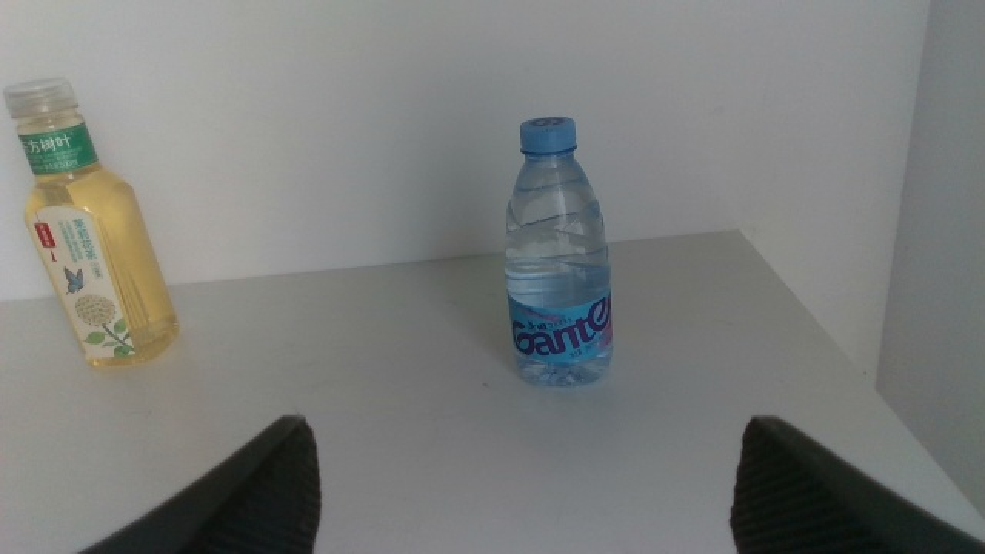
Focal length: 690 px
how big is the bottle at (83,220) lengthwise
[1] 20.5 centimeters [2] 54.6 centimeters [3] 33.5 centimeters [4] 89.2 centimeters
[1]
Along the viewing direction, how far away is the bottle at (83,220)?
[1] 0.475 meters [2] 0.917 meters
[1]
